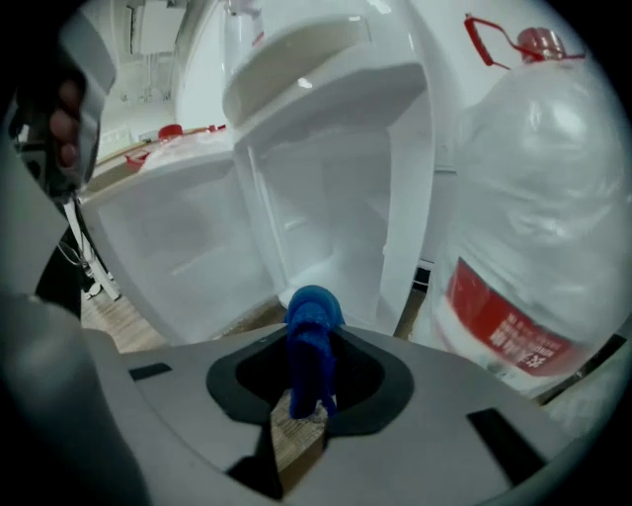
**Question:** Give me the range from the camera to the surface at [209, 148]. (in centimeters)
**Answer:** ~23.8 cm

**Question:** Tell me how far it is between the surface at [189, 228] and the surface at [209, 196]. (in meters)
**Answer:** ~0.066 m

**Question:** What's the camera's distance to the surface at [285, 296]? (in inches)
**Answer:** ~15.8 in

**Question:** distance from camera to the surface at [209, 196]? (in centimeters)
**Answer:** ~21.9 cm

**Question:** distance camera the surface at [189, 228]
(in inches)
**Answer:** ~8.1 in

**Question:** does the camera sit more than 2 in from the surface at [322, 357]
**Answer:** yep

